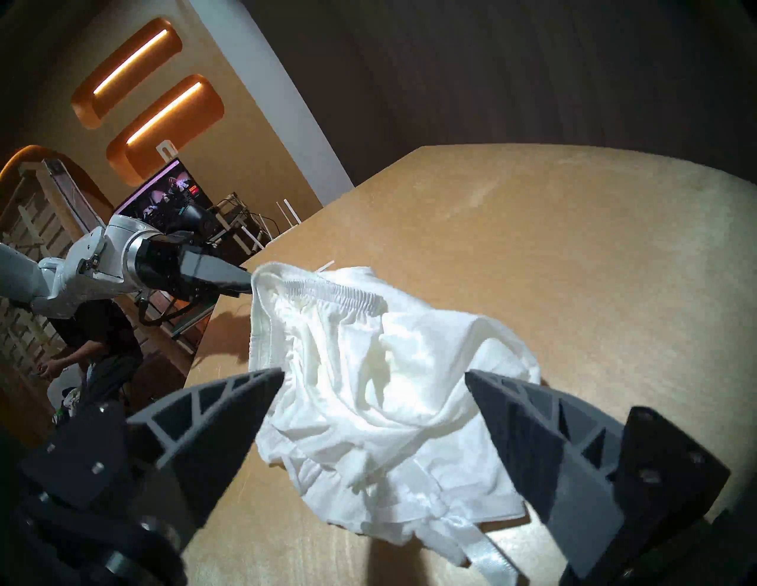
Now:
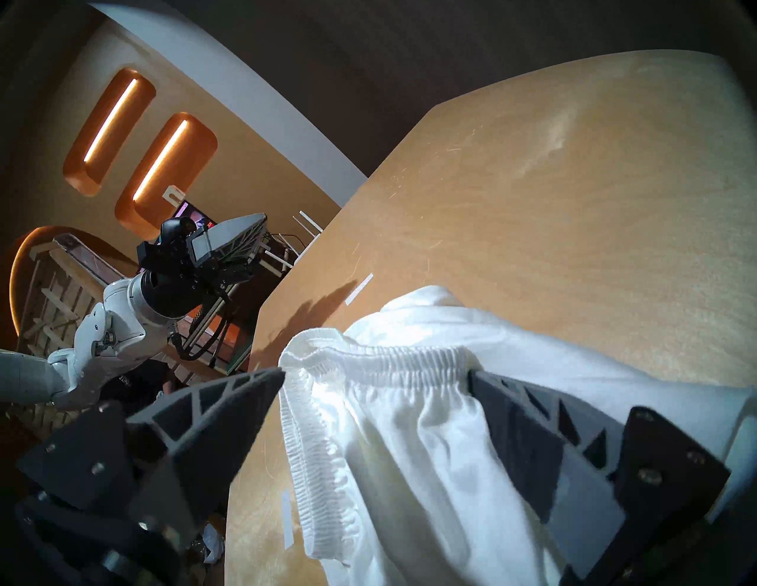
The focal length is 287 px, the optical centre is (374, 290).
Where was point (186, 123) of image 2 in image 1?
[199, 86]
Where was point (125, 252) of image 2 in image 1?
[104, 192]
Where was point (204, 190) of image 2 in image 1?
[198, 153]
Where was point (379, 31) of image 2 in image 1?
[402, 59]
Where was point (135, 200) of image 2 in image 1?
[128, 144]
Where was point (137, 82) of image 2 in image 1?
[167, 33]
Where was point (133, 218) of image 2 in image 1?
[122, 161]
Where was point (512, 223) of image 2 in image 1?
[426, 247]
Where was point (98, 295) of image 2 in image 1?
[68, 226]
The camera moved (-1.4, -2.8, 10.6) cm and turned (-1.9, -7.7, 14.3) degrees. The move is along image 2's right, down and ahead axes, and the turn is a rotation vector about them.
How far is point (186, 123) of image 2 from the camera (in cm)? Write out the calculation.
Match in image 1: (199, 86)
Lens distortion: too large to triangulate
Estimated depth ≈ 165.4 cm
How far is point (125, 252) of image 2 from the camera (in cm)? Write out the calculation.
Match in image 1: (104, 192)
Lens distortion: too large to triangulate
Estimated depth ≈ 185.9 cm
